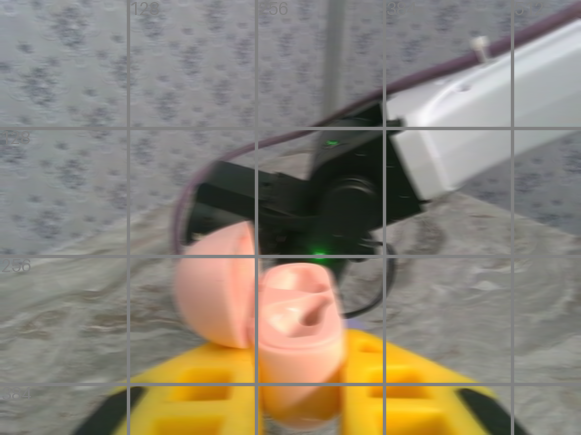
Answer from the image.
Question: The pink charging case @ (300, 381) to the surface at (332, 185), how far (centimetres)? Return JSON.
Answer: {"result_cm": 14.8}

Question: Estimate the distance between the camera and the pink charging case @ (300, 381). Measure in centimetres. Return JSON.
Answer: {"result_cm": 7.0}

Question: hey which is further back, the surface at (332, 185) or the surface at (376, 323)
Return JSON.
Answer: {"result": "surface at (376, 323)"}

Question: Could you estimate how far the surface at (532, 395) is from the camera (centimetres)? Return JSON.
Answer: {"result_cm": 36.8}

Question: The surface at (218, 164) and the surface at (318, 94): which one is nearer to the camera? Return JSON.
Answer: {"result": "surface at (218, 164)"}

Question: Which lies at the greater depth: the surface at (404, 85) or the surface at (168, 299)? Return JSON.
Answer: {"result": "surface at (168, 299)"}

